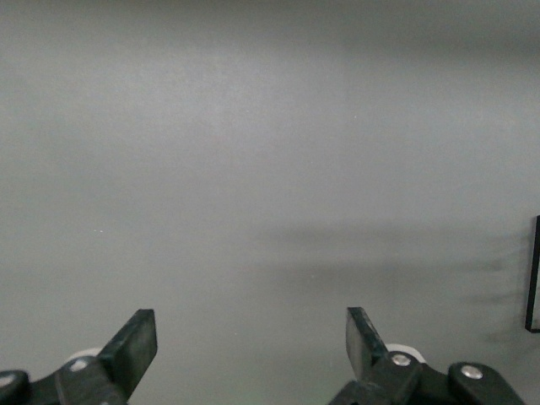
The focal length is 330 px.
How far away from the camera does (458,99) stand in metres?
0.547

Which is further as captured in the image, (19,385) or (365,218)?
(365,218)

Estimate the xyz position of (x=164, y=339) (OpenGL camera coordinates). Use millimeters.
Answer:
(-206, -256, -624)

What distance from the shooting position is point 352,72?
539mm

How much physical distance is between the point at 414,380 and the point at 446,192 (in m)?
0.554

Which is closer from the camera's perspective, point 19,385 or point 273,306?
point 19,385

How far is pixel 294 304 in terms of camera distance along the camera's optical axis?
612mm

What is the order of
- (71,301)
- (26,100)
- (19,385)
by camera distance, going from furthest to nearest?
(71,301)
(26,100)
(19,385)

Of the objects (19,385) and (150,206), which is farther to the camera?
(150,206)

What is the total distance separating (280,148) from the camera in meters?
0.561

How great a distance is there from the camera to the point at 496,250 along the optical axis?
1.953 feet

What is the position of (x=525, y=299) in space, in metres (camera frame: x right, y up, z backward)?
(0.477, -0.176, -0.612)

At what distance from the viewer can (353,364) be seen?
0.445 ft

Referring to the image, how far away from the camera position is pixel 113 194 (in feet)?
1.881

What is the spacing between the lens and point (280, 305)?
2.007 ft

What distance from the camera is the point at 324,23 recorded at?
0.525m

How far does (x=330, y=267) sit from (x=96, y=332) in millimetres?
461

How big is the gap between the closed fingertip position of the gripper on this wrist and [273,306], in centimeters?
46.6

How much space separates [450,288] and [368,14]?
0.502 meters

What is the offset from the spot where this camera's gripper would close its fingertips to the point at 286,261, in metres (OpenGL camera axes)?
(0.035, -0.039, -0.433)

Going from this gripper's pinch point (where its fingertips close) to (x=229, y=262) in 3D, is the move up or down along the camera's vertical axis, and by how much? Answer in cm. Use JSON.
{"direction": "down", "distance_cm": 4.1}

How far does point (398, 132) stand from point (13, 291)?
0.756 m

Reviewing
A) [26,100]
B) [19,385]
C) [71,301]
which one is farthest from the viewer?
[71,301]

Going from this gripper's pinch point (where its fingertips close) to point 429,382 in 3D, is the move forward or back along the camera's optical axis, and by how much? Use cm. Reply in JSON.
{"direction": "back", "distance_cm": 6.4}

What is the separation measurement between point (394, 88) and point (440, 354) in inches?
20.05

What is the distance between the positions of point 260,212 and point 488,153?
1.349 feet

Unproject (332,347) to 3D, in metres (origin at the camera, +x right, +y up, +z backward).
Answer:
(0.116, -0.272, -0.627)
